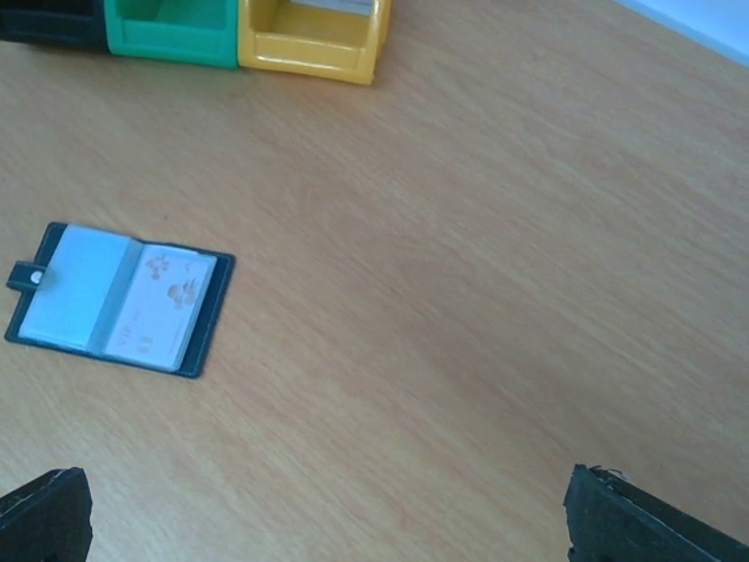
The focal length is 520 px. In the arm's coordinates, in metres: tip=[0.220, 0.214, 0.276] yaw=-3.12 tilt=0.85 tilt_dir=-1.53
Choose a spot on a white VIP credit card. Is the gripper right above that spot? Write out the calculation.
White VIP credit card: pixel (156, 322)
Where the gripper would land: (339, 523)
Error right in the picture ≈ -0.136 m
Error up in the picture ≈ 0.139 m
Picture right, in the arm's axes = (cos(yaw), sin(yaw)) = (cos(-3.12), sin(-3.12)) = (-1.000, -0.022)
Picture up, in the arm's axes = (-sin(yaw), cos(yaw)) = (0.022, -1.000)
Move = error right · picture right + error up · picture up = -0.136 · (-1.000, -0.022) + 0.139 · (0.022, -1.000) = (0.139, -0.136) m
Target = tip + move = (0.220, 0.214) + (0.139, -0.136) = (0.359, 0.078) m
Length of the move = √(0.139² + (-0.136)²) = 0.194 m
Lined up (within 0.02 m)? 0.194 ≥ 0.02, so no
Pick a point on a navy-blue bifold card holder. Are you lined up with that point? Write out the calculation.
Navy-blue bifold card holder: pixel (111, 297)
Where the gripper would land: (339, 523)
Error right in the picture ≈ -0.173 m
Error up in the picture ≈ 0.159 m
Picture right, in the arm's axes = (cos(yaw), sin(yaw)) = (cos(-3.12), sin(-3.12)) = (-1.000, -0.022)
Picture up, in the arm's axes = (-sin(yaw), cos(yaw)) = (0.022, -1.000)
Move = error right · picture right + error up · picture up = -0.173 · (-1.000, -0.022) + 0.159 · (0.022, -1.000) = (0.176, -0.155) m
Target = tip + move = (0.220, 0.214) + (0.176, -0.155) = (0.396, 0.059) m
Length of the move = √(0.176² + (-0.155)²) = 0.235 m
Lined up (within 0.02 m)? 0.235 ≥ 0.02, so no
